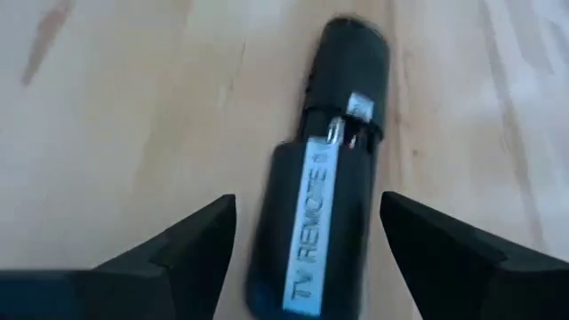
| the surface at (x=55, y=61) observed depth | 11 cm |
| the surface at (x=436, y=69) distance from viewpoint | 20 cm |
| the surface at (x=414, y=221) z distance from camera | 8 cm |
| the surface at (x=436, y=69) to the surface at (x=22, y=240) straight line | 23 cm |
| closer one (the surface at (x=419, y=55), the surface at (x=22, y=240)) | the surface at (x=22, y=240) |
| 3D distance between the surface at (x=419, y=55) and the surface at (x=414, y=221) | 16 cm |
| the surface at (x=158, y=199) / the surface at (x=276, y=278) distance | 5 cm |
| the surface at (x=158, y=199) depth (from camera) | 11 cm |
